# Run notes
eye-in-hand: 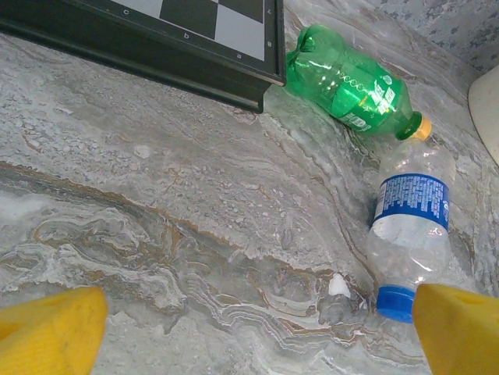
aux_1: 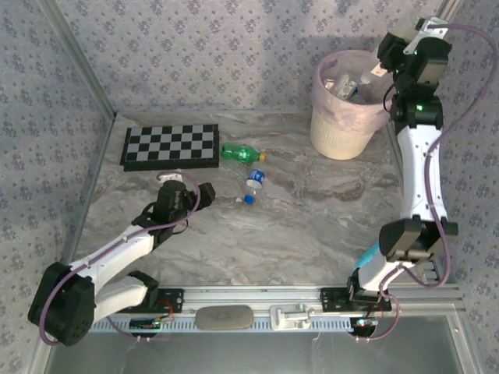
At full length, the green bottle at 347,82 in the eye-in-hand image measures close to 0.135 metres.
